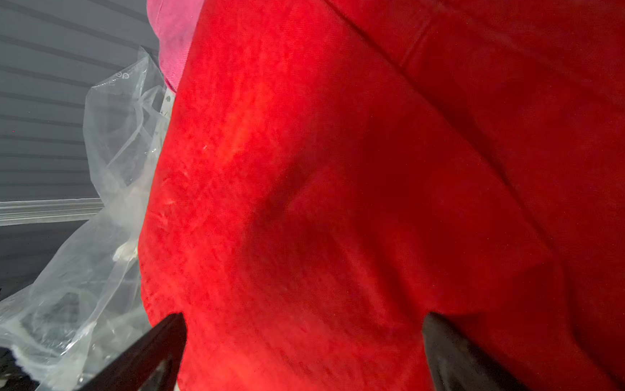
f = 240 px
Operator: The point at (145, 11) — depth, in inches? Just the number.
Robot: 15.9
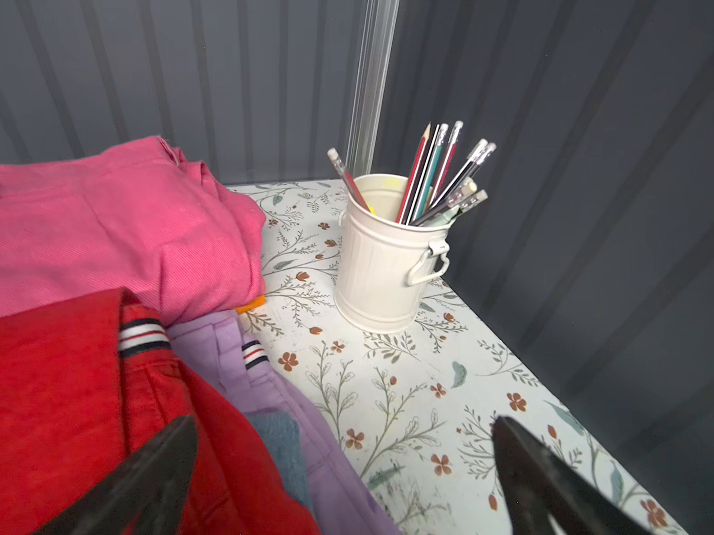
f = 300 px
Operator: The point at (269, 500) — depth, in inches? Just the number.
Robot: 5.1
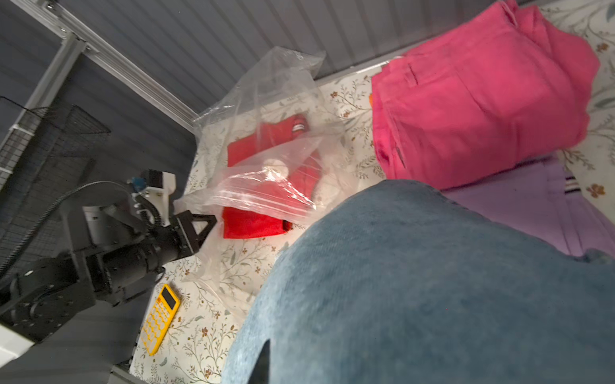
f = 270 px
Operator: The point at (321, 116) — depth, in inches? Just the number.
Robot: 26.5
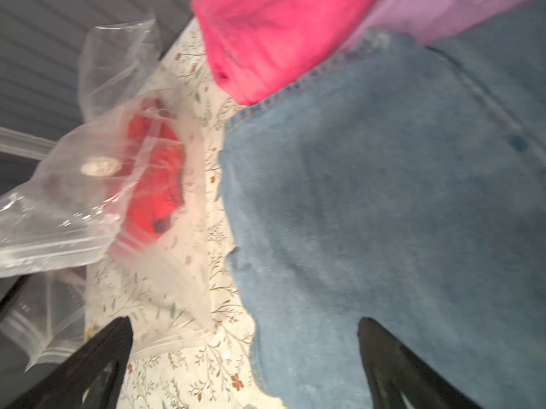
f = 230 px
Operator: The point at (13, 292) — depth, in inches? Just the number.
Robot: 10.5
